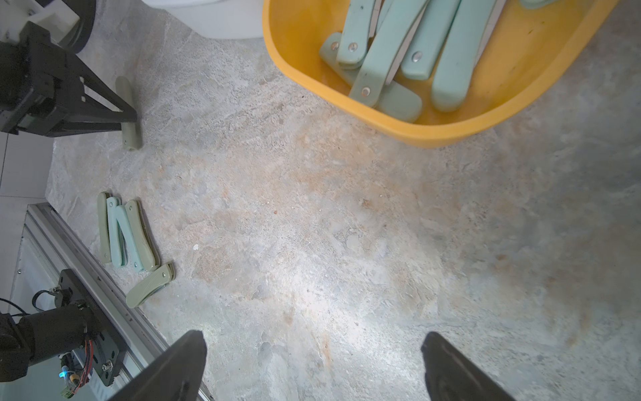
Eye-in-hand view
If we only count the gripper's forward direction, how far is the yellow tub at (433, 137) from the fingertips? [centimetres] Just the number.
4.7
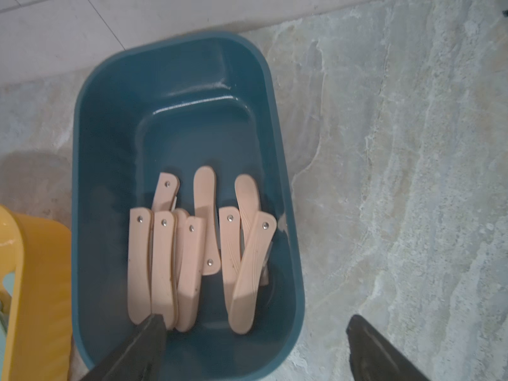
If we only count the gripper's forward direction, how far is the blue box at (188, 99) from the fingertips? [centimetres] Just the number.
18.7
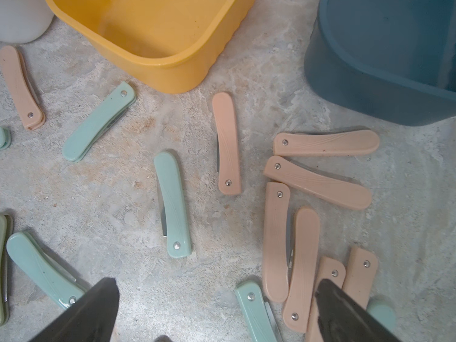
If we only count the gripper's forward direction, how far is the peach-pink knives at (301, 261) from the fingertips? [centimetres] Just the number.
6.9
